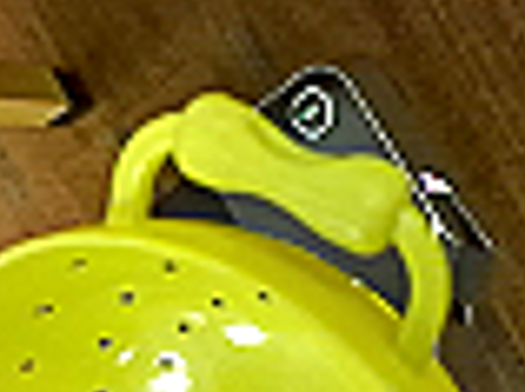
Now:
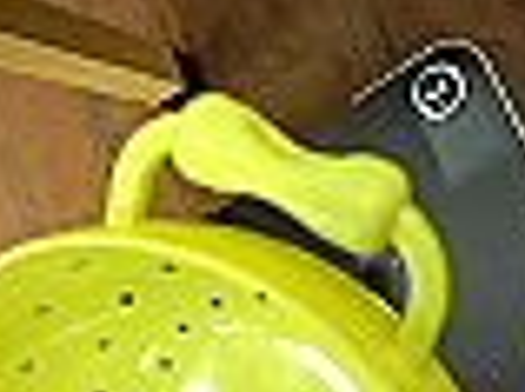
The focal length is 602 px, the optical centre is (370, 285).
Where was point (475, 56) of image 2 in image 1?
[342, 82]
